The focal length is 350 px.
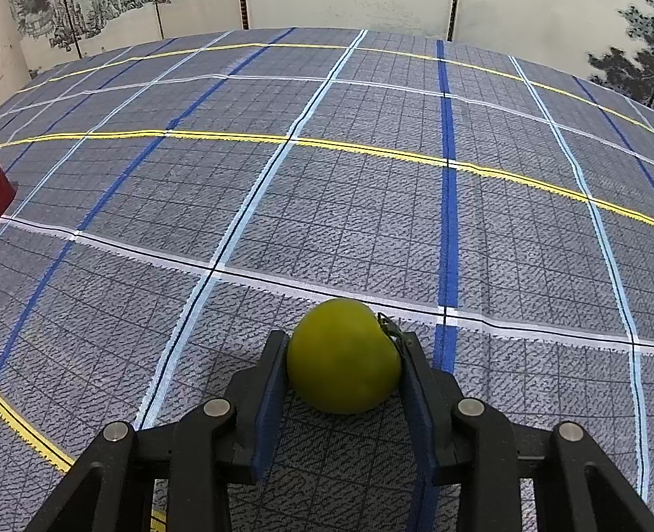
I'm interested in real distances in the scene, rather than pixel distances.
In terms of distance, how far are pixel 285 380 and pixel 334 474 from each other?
0.121 feet

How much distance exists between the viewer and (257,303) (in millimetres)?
141

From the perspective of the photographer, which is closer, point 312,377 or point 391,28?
point 312,377

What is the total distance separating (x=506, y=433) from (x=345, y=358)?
0.048 m

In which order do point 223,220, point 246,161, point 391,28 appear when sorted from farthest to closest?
point 391,28
point 246,161
point 223,220

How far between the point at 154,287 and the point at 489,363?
0.487ft

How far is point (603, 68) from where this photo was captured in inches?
18.21

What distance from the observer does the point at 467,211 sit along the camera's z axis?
0.172 m

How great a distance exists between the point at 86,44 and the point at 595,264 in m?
1.670

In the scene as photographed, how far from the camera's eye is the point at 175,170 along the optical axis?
0.202 metres

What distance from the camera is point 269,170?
19.6 cm

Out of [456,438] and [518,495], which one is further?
[456,438]

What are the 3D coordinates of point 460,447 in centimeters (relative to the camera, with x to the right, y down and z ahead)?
(3.0, 4.1, 6.6)

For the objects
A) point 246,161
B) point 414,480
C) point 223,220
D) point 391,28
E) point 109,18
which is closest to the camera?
point 414,480

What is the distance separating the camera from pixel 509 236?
0.161 meters

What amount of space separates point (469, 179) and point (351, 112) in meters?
0.104

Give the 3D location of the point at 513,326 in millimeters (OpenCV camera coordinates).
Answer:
(79, 26, 130)

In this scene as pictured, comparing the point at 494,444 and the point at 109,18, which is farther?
the point at 109,18

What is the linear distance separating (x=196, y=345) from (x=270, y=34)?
1.443 ft

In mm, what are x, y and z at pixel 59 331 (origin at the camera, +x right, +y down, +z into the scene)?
(-133, 34, 131)

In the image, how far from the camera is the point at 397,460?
3.99 inches

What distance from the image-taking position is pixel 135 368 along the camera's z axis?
123 millimetres

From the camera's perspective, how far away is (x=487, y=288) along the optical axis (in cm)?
14.2
